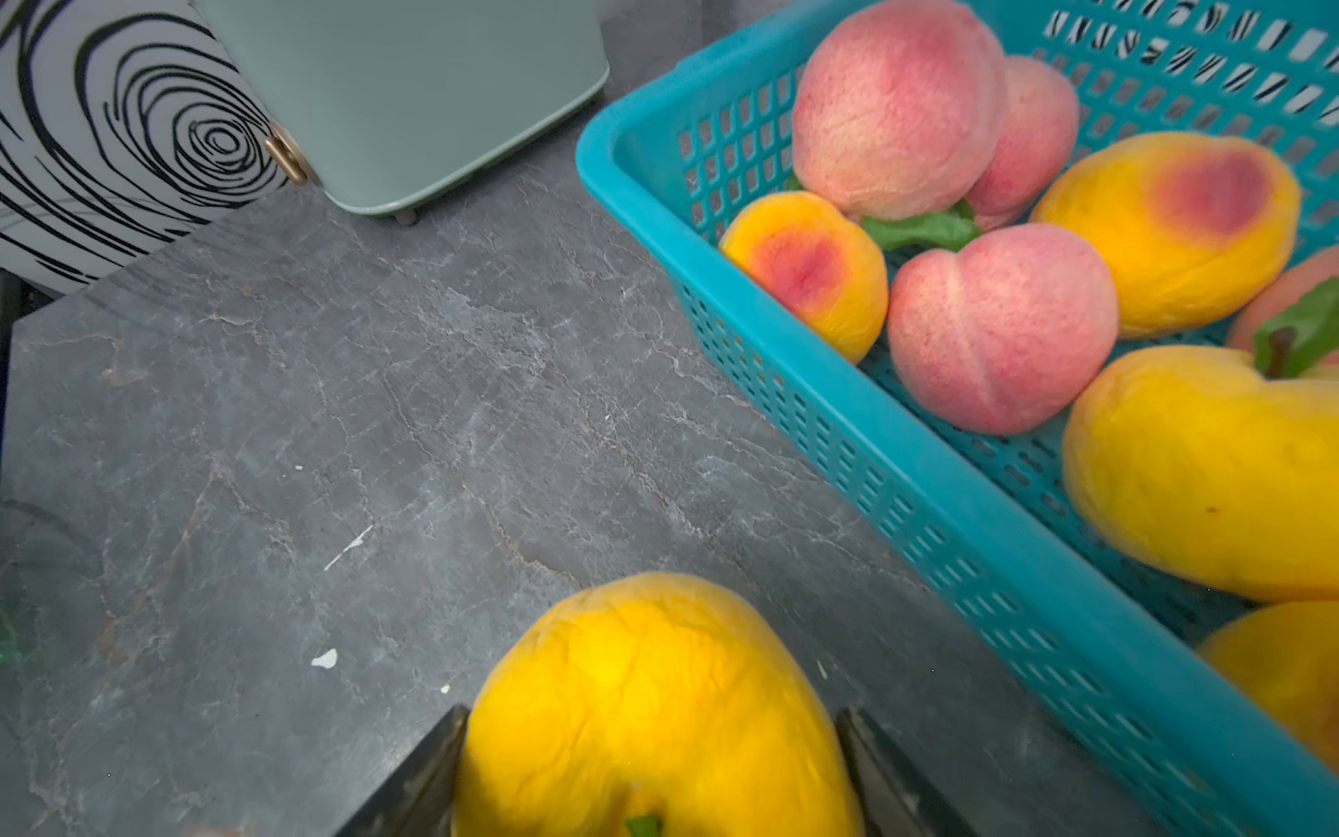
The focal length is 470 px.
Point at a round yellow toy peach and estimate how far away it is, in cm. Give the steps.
Pixel: (646, 653)
Endpoints: (475, 704), (822, 704)
Size in the image = 822 - 475 = 347 px
Physical size ~ 6.1 cm
Depth = focal length * physical size / size in the image = 470 * 6.1 / 347 = 8.3 cm
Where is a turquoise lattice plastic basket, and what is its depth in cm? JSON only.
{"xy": [891, 464], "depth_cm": 9.5}
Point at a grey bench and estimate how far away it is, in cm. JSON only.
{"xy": [325, 405], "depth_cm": 26.4}
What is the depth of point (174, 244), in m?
0.36
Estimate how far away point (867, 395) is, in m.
0.10
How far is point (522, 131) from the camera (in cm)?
33.6
